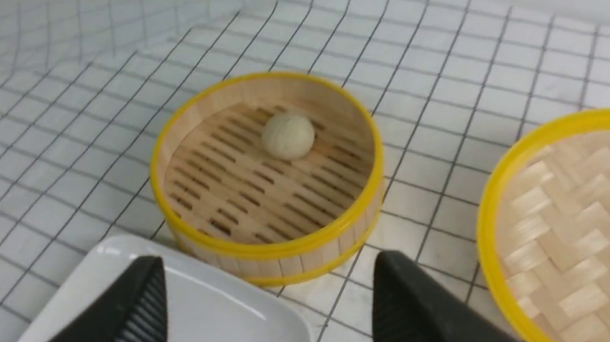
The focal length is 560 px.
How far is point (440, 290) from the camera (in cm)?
9.8
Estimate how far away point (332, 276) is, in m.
0.50
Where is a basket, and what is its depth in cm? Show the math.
Position in the image: (271, 217)
Opposite edges: (150, 181), (382, 177)
Apparent size = √((382 − 150)² + (181 − 177)²) = 232 px
Actual size ≈ 21.0 cm
Distance from the camera = focal length × actual size ÷ apparent size = 560 × 21.0 ÷ 232 = 50.7 cm
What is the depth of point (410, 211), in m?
0.53
